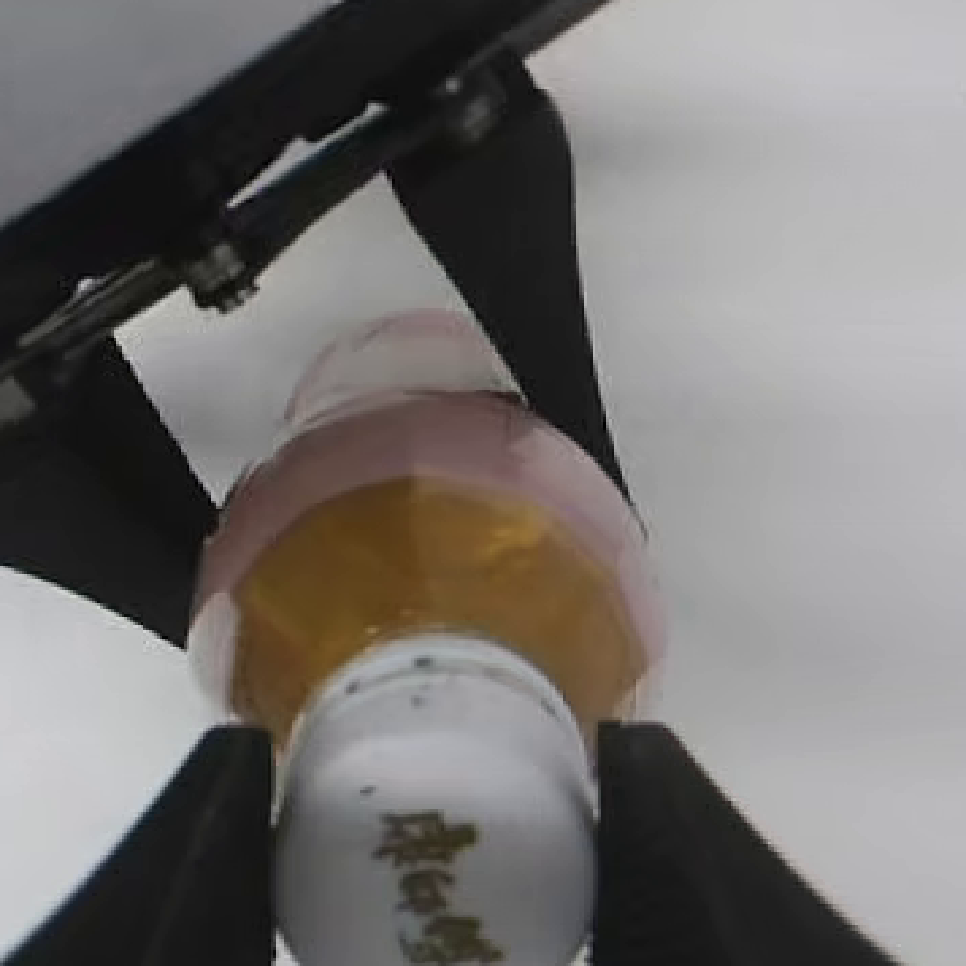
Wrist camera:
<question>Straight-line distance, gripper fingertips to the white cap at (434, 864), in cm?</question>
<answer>1.2 centimetres</answer>
